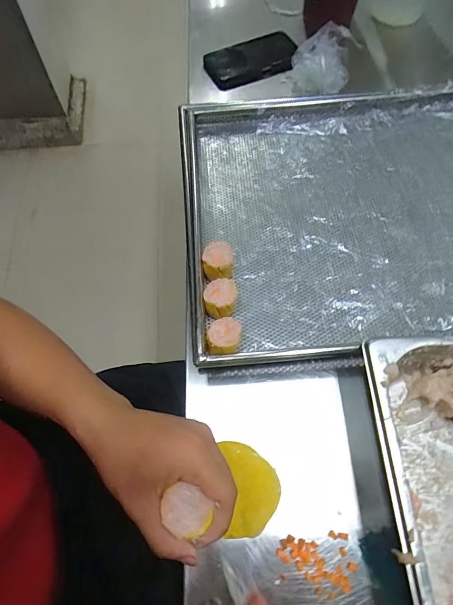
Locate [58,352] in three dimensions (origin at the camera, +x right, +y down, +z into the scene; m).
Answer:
(-0.163, 0.049, 0.337)

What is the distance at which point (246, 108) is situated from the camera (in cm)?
56.7

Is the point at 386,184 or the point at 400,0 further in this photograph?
the point at 400,0

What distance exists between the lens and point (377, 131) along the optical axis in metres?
0.556

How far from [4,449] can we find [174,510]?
7.97 inches

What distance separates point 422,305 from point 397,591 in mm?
290

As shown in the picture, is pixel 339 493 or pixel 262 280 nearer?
pixel 339 493

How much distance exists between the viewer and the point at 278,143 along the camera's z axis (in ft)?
1.818

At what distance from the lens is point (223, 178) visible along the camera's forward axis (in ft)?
1.722

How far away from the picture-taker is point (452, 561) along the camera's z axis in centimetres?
31.5

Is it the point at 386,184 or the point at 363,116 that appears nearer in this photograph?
the point at 386,184

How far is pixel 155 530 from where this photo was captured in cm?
22.7

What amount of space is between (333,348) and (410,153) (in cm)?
35.5

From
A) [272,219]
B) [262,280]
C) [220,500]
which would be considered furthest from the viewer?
[272,219]

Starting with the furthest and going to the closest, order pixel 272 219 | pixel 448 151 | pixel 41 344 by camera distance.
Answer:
pixel 448 151 > pixel 272 219 > pixel 41 344

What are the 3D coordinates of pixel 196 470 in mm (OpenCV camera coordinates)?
(-21, 115, 231)

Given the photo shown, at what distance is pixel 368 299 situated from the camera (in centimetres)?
41.5

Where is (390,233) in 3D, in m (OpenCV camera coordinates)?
(0.216, -0.089, 0.469)

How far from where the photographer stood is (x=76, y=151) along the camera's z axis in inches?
67.41

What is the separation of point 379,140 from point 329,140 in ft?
0.244

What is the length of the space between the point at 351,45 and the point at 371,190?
32.7cm

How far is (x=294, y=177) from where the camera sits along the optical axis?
521mm

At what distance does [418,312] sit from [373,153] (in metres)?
0.268
